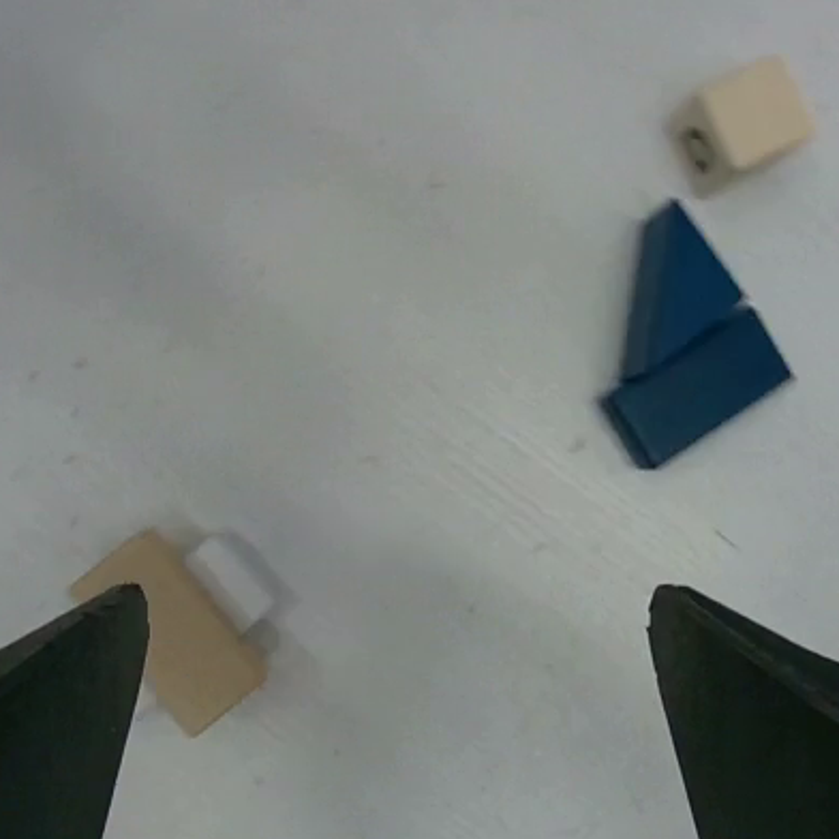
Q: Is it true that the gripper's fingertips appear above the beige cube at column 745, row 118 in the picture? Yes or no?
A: no
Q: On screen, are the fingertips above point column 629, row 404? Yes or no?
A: no
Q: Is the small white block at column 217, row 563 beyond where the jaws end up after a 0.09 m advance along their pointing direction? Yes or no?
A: no
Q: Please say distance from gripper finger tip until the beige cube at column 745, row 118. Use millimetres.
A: 215 mm
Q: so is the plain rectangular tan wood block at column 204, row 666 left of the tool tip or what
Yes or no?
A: yes
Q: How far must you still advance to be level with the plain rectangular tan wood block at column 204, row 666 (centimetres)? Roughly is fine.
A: 4 cm
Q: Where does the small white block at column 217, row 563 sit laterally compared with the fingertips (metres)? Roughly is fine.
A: left: 0.06 m
